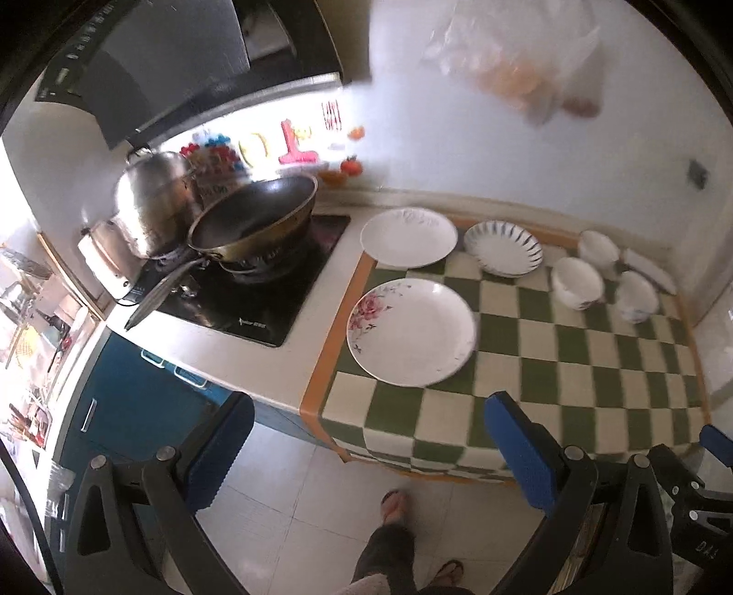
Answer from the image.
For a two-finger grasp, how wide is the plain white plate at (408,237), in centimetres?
21.1 centimetres

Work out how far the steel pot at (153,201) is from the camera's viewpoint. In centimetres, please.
51.1 centimetres

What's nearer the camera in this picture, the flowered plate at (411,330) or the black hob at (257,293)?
the flowered plate

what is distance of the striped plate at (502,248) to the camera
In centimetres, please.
56.6 centimetres

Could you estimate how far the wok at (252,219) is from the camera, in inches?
24.7 inches

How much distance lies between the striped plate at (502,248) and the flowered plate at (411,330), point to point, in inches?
11.7 inches

